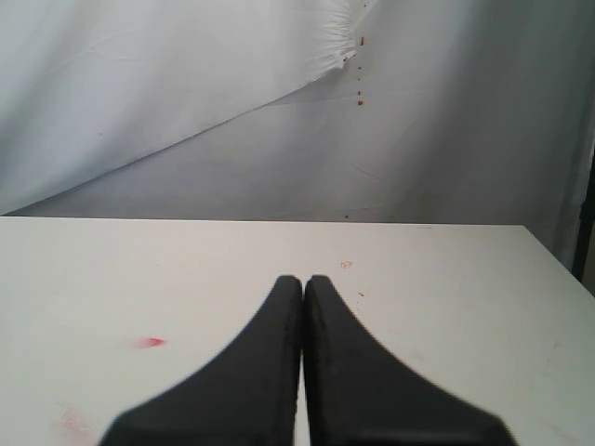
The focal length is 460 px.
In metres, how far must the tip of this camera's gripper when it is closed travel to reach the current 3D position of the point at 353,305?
0.41

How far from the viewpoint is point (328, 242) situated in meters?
0.65

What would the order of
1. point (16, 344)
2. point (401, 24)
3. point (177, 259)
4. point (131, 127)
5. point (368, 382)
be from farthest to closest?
point (131, 127) > point (401, 24) > point (177, 259) > point (16, 344) > point (368, 382)

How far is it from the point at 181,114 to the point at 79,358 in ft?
1.96

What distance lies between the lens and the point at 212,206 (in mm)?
1007

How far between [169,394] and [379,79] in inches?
35.72

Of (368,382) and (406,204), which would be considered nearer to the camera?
(368,382)

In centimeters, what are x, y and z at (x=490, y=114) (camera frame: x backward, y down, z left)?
(-92.3, -18.0, -38.8)

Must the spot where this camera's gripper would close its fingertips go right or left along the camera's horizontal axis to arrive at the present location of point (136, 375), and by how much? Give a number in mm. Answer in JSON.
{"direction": "left", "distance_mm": 145}

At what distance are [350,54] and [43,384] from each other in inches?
27.55

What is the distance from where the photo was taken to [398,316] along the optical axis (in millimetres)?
497

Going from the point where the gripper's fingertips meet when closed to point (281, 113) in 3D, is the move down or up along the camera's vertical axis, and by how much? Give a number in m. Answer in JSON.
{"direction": "up", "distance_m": 0.219}

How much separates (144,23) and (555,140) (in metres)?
0.84

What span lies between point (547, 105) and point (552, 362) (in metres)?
0.64

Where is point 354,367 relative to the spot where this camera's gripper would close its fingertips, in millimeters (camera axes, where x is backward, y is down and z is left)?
(47, -8, -8)

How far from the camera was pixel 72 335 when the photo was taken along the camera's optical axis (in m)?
0.46

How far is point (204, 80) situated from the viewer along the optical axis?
90.7 centimetres

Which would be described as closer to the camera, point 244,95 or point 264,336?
point 264,336

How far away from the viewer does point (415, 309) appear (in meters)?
0.51

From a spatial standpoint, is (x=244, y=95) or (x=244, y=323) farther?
(x=244, y=95)

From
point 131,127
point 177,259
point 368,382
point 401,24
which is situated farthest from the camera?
point 131,127

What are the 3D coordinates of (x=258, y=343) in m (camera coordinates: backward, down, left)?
(-0.081, 0.024, 0.007)

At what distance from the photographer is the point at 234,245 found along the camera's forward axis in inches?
25.31

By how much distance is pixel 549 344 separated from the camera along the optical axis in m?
0.46

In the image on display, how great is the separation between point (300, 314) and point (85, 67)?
0.94 m

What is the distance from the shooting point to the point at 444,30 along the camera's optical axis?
2.868ft

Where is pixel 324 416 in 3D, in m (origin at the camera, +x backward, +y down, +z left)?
(-0.061, 0.028, -0.004)
